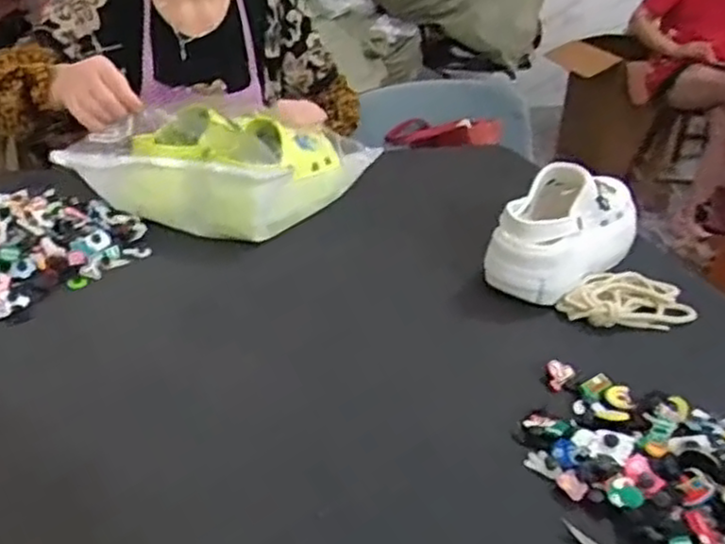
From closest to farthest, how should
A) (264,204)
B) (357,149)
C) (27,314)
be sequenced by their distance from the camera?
1. (27,314)
2. (264,204)
3. (357,149)

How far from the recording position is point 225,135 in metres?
0.87

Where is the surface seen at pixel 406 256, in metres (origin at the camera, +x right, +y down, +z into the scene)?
(0.050, -0.018, 0.823)

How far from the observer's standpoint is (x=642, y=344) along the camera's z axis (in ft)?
2.42

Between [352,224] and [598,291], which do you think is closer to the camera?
[598,291]

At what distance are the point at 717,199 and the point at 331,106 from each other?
1744mm

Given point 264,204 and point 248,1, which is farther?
point 248,1

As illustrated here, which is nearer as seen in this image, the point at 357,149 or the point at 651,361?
the point at 651,361

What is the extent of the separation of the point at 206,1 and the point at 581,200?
2.380 ft

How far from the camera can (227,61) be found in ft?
4.05

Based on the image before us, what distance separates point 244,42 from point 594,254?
0.72 m

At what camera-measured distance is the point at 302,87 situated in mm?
1292

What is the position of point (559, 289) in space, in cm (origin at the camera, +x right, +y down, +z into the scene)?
(20.5, 1.8, 75.3)

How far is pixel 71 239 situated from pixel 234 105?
53.5cm

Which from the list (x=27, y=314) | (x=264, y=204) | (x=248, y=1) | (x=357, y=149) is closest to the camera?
(x=27, y=314)

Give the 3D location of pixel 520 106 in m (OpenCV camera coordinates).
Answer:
(0.365, -0.382, 1.671)

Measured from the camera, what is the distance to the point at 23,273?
0.75 metres

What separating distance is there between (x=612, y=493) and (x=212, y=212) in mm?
542

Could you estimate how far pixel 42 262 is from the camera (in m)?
0.78

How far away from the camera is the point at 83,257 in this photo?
797 millimetres

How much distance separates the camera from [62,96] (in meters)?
0.89

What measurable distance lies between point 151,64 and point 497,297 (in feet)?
2.36

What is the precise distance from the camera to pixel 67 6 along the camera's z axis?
1.12 m
